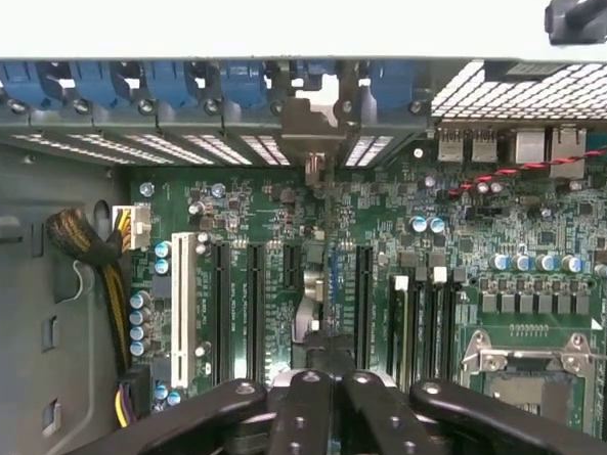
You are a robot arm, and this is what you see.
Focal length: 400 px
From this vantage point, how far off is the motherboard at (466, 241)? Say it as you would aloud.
Nine inches
